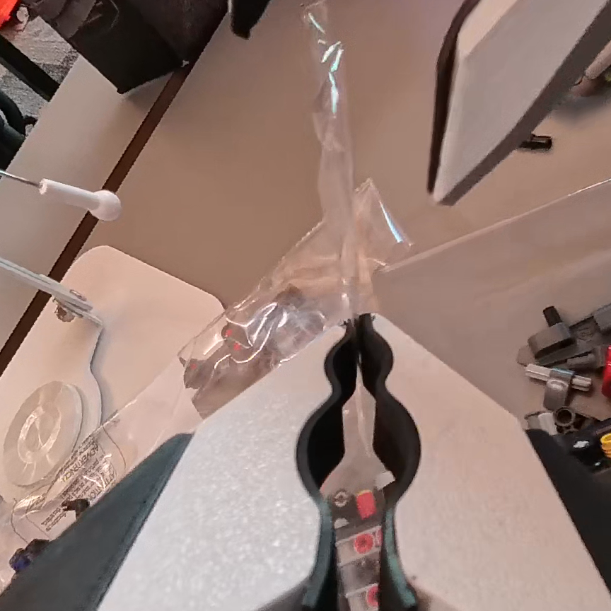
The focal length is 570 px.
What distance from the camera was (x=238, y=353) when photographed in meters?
0.242

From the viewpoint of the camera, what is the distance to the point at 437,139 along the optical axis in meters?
0.100

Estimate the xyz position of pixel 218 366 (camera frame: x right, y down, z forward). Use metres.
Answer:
(-0.035, 0.028, 0.242)

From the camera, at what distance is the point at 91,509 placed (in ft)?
0.266

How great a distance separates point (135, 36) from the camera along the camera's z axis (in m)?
0.435

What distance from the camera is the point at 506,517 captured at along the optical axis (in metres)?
0.073

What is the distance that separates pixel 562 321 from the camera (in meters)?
0.202

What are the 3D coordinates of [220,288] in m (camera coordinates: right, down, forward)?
(-0.044, -0.005, 0.321)

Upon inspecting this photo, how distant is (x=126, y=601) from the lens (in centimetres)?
6.6

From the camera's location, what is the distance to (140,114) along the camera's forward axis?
1.498 ft

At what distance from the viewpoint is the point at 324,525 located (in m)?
0.074
